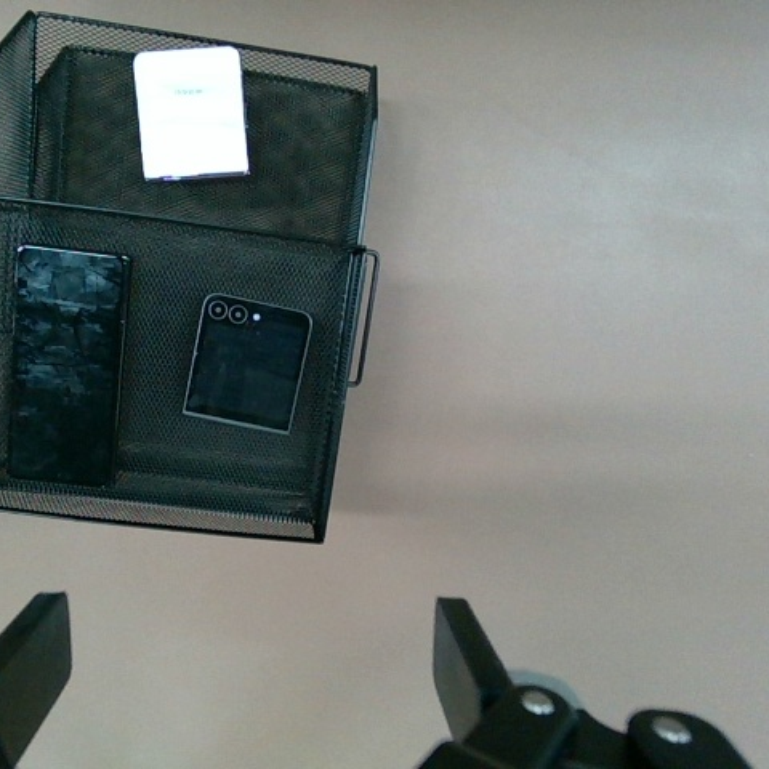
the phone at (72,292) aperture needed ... 7.0 cm
